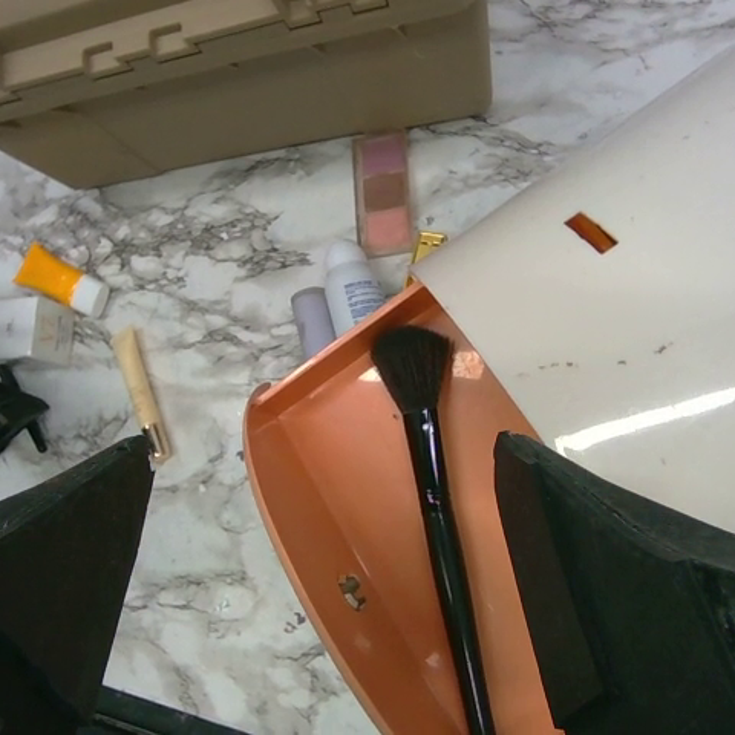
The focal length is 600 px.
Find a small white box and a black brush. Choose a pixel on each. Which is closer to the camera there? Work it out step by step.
Small white box: pixel (31, 328), depth: about 52.9 cm
Black brush: pixel (412, 356), depth: about 26.6 cm
Compare the depths: 26.6 < 52.9
Closer: black brush
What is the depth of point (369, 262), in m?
0.491
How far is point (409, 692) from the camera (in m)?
0.233
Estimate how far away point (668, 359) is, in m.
0.183
